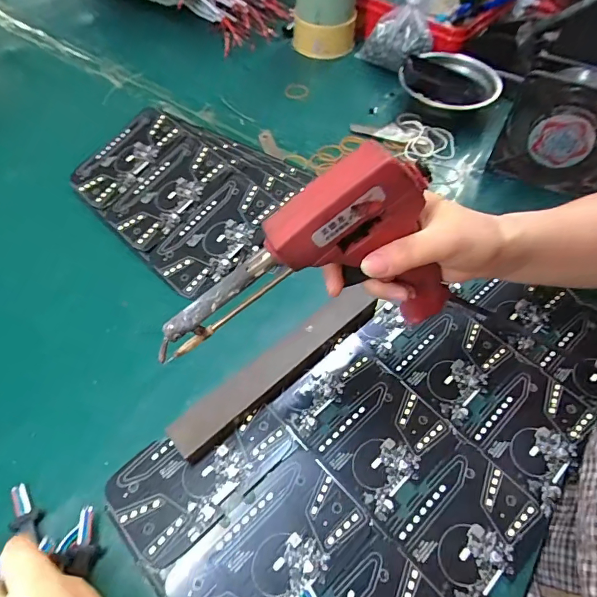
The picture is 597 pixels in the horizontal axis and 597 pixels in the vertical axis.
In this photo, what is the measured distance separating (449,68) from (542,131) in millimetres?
207

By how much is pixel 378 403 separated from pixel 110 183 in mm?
366

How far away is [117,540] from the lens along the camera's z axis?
11.55 inches

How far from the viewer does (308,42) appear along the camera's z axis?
2.217 feet

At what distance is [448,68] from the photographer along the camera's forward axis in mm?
602

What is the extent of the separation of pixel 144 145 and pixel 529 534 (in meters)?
0.505

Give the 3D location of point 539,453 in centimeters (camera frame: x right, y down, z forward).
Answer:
(18.6, 12.0, 33.0)

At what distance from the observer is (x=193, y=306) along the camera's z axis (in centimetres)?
25.4

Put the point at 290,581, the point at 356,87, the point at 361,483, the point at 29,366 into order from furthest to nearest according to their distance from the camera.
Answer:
the point at 356,87
the point at 29,366
the point at 361,483
the point at 290,581

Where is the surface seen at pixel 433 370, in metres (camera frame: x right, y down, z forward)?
(0.116, 0.062, 0.371)

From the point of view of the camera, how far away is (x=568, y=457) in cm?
32.8

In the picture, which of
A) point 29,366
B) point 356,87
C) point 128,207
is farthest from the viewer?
point 356,87

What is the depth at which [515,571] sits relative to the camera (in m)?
0.287

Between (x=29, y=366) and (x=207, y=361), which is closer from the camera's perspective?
(x=207, y=361)

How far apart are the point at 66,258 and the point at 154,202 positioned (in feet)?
0.378

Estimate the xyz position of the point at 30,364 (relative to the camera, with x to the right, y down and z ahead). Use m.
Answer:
(-0.254, 0.063, 0.408)

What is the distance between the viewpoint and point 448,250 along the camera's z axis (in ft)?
0.842

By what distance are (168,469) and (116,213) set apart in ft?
0.900

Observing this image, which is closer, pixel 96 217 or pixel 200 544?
pixel 200 544

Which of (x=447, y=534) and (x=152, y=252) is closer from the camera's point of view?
(x=447, y=534)

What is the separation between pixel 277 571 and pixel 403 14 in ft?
2.289

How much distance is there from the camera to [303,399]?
0.353 m

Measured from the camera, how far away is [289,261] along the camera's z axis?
24.0 centimetres
